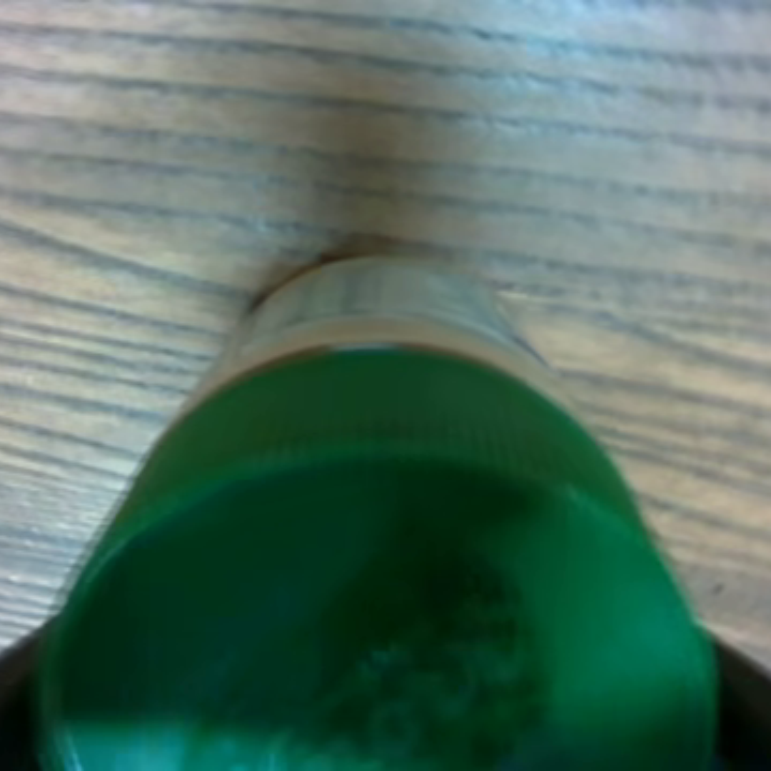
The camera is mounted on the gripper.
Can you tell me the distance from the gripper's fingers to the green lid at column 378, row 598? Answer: About 3.8 centimetres
